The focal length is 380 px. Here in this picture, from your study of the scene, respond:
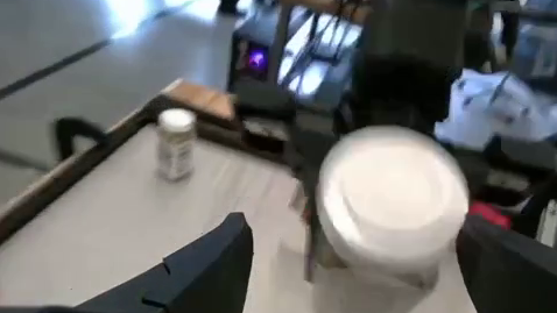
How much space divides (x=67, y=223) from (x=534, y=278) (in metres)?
0.564

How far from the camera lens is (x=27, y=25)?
2.781m

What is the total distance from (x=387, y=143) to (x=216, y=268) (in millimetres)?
73

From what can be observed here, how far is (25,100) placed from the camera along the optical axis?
2.110 meters

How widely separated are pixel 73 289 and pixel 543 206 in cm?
71.9

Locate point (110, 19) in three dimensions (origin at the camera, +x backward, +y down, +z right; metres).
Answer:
(-3.145, -1.083, -1.315)

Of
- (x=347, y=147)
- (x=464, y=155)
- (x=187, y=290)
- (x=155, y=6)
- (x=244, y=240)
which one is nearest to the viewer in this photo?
(x=187, y=290)

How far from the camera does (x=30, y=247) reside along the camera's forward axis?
48.5cm

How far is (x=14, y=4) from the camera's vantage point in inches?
118.71

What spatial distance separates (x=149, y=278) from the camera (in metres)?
0.070

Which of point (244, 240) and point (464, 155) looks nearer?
point (244, 240)

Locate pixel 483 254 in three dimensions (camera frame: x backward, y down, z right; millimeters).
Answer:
(-84, 23, 48)

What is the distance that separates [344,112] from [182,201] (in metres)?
0.425

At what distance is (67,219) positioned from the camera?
0.528 meters

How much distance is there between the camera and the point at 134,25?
314.7 centimetres

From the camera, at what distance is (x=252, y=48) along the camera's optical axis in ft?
7.050

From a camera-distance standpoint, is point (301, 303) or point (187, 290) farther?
point (301, 303)

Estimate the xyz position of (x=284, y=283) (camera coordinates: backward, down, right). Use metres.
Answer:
(-0.501, 0.170, 0.009)

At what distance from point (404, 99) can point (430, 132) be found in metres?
0.030

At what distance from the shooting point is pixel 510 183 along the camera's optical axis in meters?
0.198

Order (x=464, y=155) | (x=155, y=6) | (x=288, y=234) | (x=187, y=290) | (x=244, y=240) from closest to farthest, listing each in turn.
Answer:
(x=187, y=290) → (x=244, y=240) → (x=464, y=155) → (x=288, y=234) → (x=155, y=6)

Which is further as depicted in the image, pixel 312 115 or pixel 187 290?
pixel 312 115

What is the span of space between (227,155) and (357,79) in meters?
0.523
